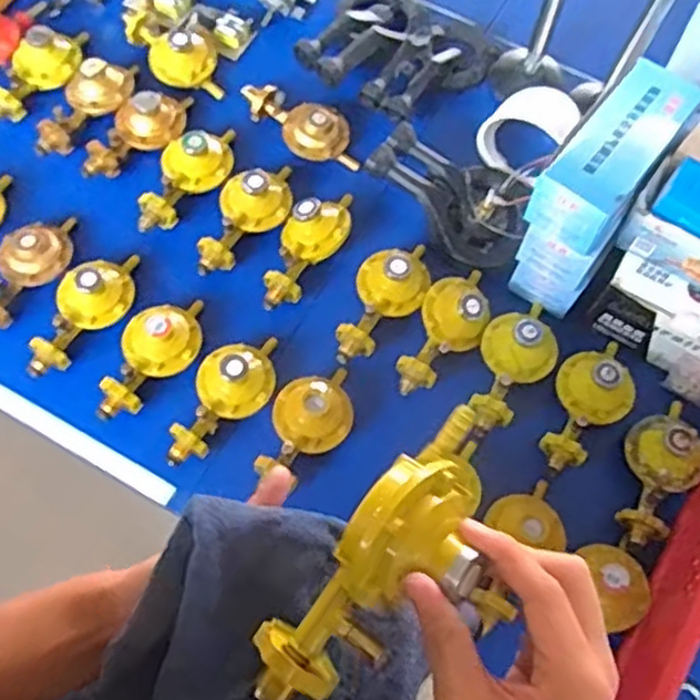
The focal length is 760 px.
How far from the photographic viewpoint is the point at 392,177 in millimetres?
913

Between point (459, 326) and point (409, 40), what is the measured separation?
1.325ft

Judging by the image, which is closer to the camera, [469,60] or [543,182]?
[543,182]

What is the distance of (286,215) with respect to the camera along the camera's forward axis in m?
0.93

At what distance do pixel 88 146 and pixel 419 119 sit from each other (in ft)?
1.43

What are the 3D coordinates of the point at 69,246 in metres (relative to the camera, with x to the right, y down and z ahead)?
(-0.332, -0.123, 0.896)

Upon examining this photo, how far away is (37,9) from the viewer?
3.485 ft

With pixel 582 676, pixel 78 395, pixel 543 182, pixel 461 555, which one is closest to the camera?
pixel 582 676

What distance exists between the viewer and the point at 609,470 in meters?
0.83

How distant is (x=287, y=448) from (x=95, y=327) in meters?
0.26

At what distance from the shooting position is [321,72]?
97.4 centimetres

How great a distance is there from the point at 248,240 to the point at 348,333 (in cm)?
17.5

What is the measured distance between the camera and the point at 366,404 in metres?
0.86

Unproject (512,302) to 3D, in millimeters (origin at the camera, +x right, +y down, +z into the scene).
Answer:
(197, -57, 928)

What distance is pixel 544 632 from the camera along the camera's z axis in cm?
33.6

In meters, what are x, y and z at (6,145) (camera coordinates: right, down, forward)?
(-0.442, -0.263, 0.974)

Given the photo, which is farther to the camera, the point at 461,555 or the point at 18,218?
the point at 18,218

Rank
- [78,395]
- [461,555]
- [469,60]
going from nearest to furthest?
1. [461,555]
2. [78,395]
3. [469,60]

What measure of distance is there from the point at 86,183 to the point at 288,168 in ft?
0.84

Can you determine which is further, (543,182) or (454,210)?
(454,210)

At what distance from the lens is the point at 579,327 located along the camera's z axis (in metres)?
0.89

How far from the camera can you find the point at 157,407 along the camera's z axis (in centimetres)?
84.8

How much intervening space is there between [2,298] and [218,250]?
25.6 centimetres
